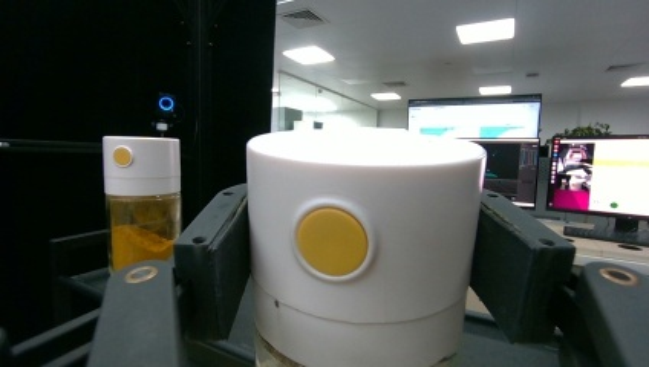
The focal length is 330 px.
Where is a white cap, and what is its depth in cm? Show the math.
Location: (141, 158)
Edges: (141, 138), (141, 194)
Apparent span = 194 - 138 = 56 px
Actual span ≈ 4.1 cm
Depth = focal length * actual span / apparent span = 330 * 4.1 / 56 = 24.2 cm
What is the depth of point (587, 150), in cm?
139.2
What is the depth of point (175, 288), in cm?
6.8
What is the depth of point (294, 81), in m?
4.996
